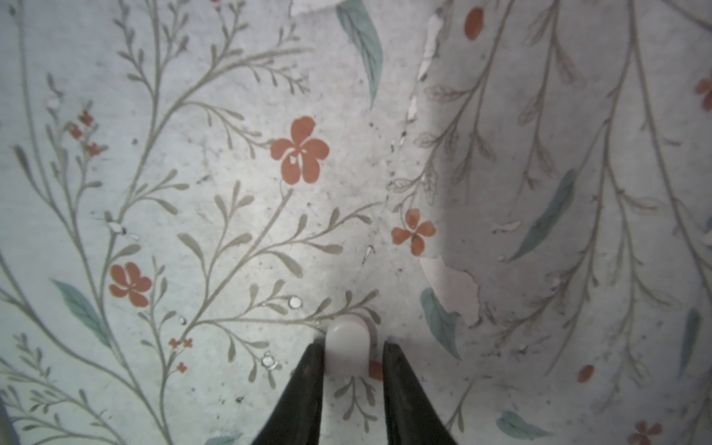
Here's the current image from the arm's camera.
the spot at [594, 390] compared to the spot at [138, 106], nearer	spot at [138, 106]
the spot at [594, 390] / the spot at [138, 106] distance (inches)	7.7
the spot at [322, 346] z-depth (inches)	3.8
